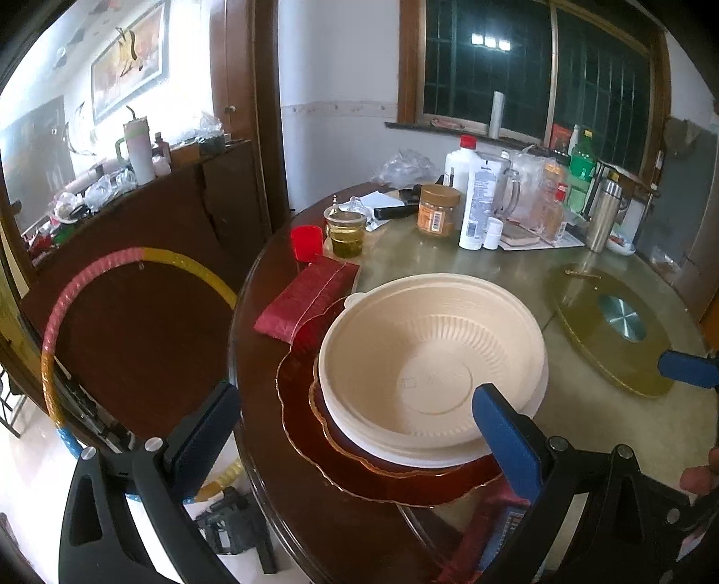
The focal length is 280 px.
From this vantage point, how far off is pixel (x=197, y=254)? About 97.4 cm.
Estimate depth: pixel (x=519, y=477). About 6.1 cm.
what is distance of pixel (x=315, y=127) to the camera About 147.8 cm.
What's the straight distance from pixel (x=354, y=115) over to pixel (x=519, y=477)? About 176.8 cm.
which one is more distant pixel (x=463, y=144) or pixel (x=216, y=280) Pixel (x=216, y=280).
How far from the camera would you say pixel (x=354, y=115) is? About 137.4 cm.
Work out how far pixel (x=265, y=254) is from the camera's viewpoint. About 47.4 cm.
